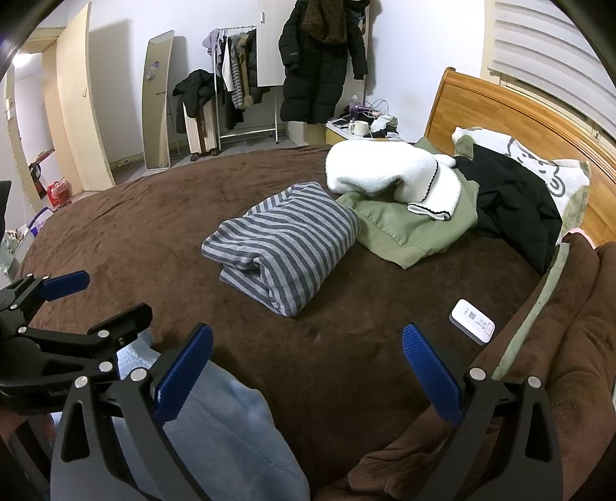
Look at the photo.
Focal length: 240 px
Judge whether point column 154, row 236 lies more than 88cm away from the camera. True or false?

False.

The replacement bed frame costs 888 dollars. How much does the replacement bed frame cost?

888 dollars

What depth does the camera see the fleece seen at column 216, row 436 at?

18.1cm.

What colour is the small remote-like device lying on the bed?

The small device is white.

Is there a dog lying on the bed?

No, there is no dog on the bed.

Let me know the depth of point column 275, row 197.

52.1cm.

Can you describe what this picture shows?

It shows a bedroom with clothes and a folded striped cloth on a brown-covered bed, a clothes rack and mirror behind it, and black gripper parts with blue pads in the foreground.

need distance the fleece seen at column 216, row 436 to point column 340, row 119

183.6cm.

